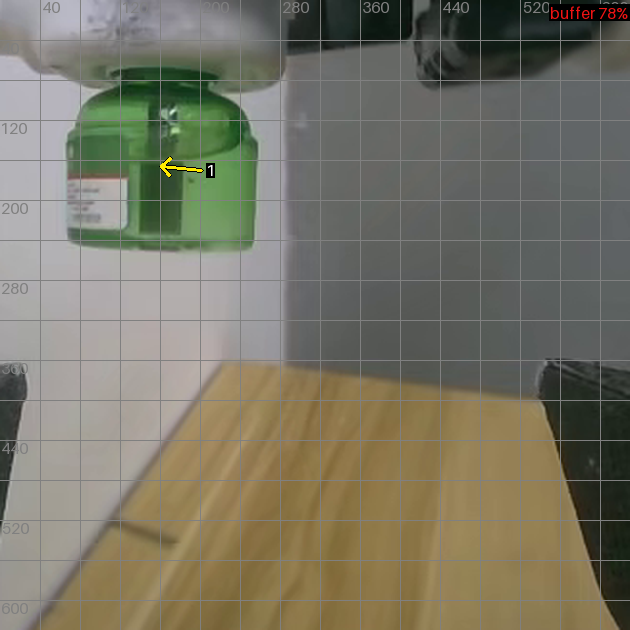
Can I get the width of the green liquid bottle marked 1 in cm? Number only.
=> 3.7
